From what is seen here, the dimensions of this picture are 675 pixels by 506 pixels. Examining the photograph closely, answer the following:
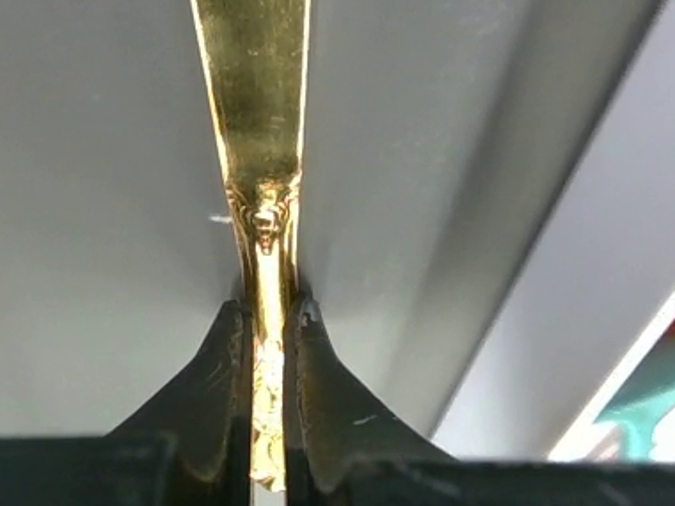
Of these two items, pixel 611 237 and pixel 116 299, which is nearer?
pixel 611 237

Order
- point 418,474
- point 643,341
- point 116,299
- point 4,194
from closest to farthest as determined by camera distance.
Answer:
point 418,474, point 643,341, point 4,194, point 116,299

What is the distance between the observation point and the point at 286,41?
10.6cm

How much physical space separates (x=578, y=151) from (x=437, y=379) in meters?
0.07

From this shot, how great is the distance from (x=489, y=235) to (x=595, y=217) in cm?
2.3

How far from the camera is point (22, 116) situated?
11.5cm

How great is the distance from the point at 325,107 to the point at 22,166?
5.7 cm

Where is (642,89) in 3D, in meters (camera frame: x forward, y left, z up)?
(0.111, -0.047, 0.025)

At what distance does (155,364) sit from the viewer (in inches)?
6.49

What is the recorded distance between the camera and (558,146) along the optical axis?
12.5 cm

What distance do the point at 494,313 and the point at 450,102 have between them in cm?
5.6

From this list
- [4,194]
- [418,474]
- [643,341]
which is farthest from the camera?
[4,194]

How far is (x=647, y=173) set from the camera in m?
0.11

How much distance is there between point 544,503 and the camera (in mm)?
34

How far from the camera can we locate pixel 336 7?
0.343 feet

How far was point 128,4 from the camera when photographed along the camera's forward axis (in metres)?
0.10

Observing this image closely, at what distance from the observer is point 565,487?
34mm

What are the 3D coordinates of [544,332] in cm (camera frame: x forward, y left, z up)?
(13.5, -3.8, -1.5)

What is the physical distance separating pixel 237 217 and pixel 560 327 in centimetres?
6.2

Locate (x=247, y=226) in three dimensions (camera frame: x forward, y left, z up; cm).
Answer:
(13.0, 1.7, 0.5)

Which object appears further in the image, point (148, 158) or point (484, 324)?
point (484, 324)

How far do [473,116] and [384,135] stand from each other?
0.01 metres
